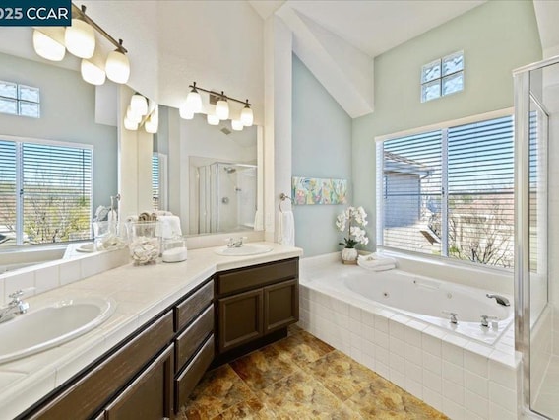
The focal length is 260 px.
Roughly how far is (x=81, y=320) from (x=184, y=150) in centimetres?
159

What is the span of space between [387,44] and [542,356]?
3.31 metres

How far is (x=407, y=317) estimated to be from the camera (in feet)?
6.13

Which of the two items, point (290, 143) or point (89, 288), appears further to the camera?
point (290, 143)

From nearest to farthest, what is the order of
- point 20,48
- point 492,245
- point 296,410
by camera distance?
point 20,48, point 296,410, point 492,245

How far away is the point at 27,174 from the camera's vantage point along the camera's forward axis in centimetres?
122

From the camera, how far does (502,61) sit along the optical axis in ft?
7.81

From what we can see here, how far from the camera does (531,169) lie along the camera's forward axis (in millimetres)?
1547

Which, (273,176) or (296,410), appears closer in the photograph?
(296,410)

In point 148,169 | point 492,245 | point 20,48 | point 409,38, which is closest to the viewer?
point 20,48

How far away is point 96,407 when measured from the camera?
0.89 metres

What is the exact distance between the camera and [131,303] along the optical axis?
3.79ft

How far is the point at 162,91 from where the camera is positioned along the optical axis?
2264 mm

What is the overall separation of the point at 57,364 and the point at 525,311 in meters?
2.20

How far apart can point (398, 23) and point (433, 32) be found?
0.41 m

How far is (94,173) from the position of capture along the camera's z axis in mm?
1540

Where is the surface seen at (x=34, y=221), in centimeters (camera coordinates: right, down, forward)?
(-117, 5, 126)

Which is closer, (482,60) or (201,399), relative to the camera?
(201,399)

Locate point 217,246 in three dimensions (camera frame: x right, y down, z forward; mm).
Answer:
(-607, 359, 2559)

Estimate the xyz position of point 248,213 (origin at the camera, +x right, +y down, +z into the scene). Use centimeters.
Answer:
(-33, 4, 282)

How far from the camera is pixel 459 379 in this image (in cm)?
154

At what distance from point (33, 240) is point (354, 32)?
3419mm

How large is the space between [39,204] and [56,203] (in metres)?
0.07
